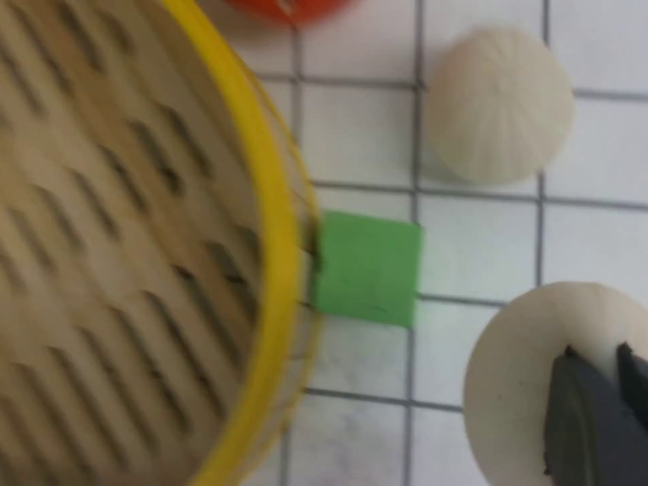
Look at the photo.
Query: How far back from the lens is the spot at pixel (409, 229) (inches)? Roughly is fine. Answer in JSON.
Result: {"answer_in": 8}
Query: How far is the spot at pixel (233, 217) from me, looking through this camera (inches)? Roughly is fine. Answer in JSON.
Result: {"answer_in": 9}
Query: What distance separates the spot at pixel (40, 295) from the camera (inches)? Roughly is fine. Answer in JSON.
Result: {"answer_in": 9}
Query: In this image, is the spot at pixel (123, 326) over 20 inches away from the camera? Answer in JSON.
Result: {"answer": false}
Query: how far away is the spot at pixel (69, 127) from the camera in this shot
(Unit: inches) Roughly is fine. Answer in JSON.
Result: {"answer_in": 10}
